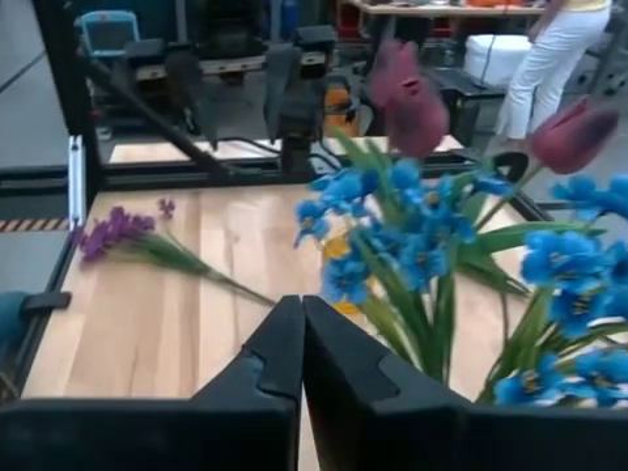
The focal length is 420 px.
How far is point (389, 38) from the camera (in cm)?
294.4
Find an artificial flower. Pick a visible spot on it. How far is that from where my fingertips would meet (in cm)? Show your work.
Where the fingertips would meet: at (304, 309), depth ~ 10.9 cm
Artificial flower: at (571, 138), depth ~ 24.1 cm
Ahead = object depth - fingertip depth = 24.1 - 10.9 = 13.2 cm
Right of the fingertips ~ 16.6 cm
Down from the fingertips ~ -7.6 cm
Total distance = sqrt(ahead**2 + right**2 + down**2) = sqrt(13.2**2 + 16.6**2 + (-7.6)**2) = 22.5 cm
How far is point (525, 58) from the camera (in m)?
2.296
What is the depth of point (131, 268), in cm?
59.4
